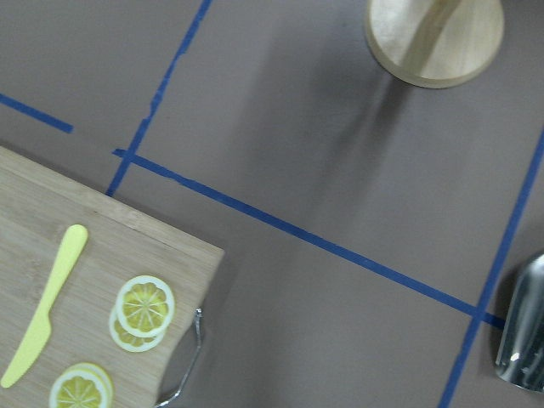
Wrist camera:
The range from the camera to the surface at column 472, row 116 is 42 centimeters.
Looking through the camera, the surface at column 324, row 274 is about 41 centimeters away.
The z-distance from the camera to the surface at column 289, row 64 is 44 centimeters.
